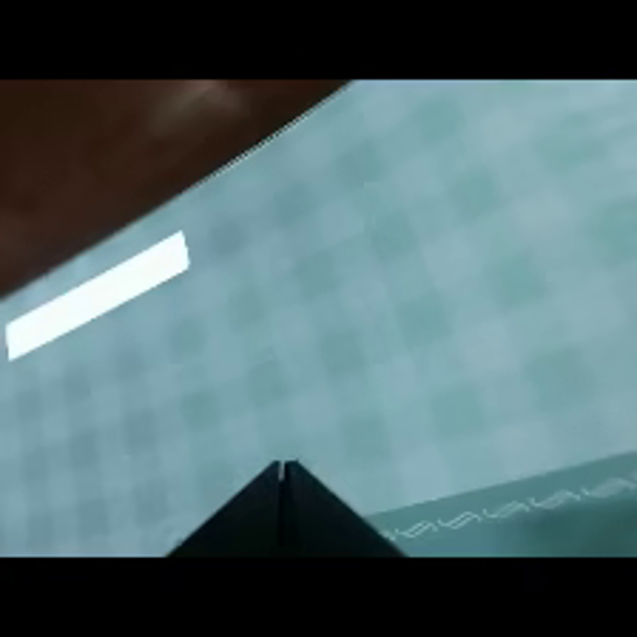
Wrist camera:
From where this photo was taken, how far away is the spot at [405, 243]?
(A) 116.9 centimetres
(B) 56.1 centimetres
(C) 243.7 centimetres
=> B
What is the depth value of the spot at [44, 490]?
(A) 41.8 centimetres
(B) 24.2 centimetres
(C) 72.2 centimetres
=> C
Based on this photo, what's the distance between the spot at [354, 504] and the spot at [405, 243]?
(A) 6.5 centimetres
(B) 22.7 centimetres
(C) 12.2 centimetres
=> B
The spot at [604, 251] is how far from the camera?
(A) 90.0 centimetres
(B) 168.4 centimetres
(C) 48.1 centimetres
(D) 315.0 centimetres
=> C
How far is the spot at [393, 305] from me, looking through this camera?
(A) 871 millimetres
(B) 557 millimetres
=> B
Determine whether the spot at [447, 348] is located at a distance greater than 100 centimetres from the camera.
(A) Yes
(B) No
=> B
